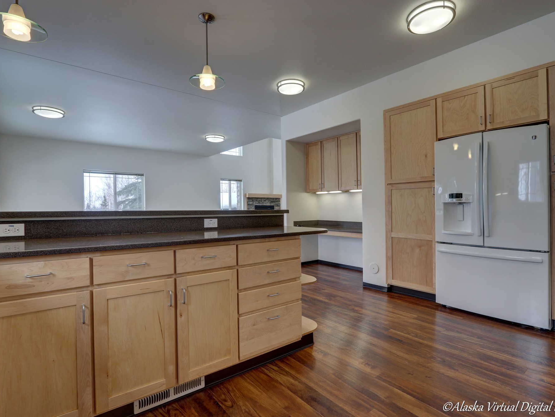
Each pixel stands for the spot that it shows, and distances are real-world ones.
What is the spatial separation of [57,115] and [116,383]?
497cm

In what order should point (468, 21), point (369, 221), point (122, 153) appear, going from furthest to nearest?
point (122, 153) > point (369, 221) > point (468, 21)

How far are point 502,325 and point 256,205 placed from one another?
2.51 metres

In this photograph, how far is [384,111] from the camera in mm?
3589

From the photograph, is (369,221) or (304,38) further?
(369,221)

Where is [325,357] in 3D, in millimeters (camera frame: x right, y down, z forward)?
(333, 1043, 2008)

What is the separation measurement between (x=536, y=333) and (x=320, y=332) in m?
1.74

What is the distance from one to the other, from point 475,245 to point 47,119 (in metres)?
6.87

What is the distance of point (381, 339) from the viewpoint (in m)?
2.27

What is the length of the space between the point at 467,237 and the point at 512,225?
37 centimetres

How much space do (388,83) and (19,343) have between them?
403cm

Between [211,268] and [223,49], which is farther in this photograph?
[223,49]

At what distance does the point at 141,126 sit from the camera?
5.68m

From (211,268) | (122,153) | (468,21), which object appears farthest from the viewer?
(122,153)

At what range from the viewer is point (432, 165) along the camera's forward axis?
3105 mm

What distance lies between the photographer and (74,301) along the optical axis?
1.27 meters

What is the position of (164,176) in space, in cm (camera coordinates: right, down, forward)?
(-306, -87, 768)

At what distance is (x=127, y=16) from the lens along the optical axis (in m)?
2.45

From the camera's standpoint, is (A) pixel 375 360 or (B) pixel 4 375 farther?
(A) pixel 375 360

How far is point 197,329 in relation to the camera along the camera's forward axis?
5.28ft

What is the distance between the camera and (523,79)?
8.31 feet

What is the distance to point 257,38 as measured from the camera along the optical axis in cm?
282

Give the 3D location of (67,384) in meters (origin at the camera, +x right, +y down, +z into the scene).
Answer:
(-0.94, 0.79, 1.27)
